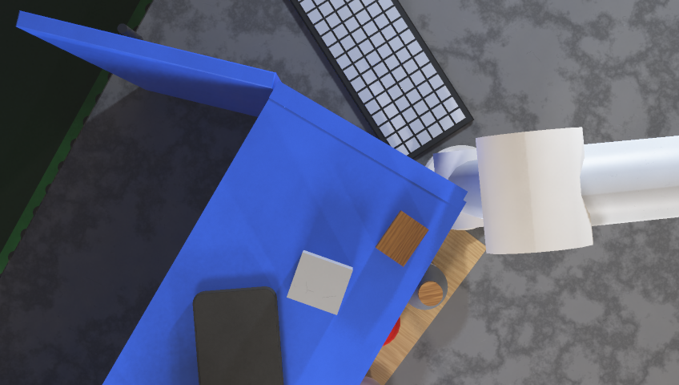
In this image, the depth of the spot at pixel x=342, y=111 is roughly 160 cm.
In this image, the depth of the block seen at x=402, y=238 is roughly 94 cm.
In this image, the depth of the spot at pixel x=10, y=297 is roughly 160 cm.
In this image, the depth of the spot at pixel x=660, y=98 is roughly 160 cm.
